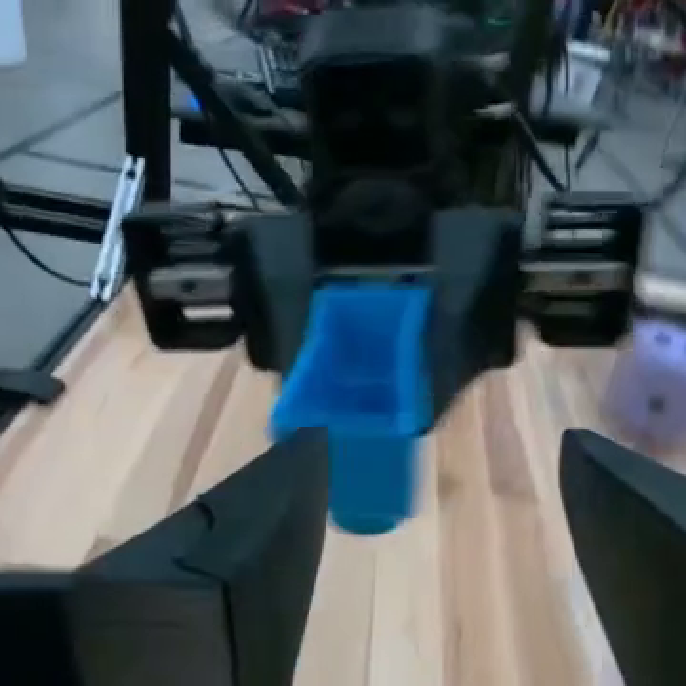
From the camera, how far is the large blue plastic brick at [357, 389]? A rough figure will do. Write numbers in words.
Six inches.
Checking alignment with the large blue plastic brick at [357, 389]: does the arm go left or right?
Left.
